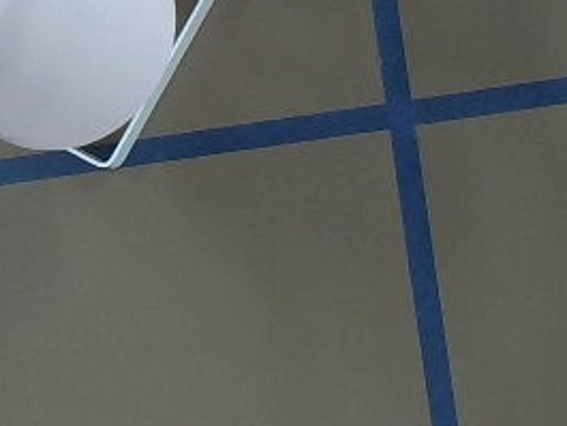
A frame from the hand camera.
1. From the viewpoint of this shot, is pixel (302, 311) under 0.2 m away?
No.
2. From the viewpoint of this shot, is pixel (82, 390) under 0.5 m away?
Yes.
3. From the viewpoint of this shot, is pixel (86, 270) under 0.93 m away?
Yes.
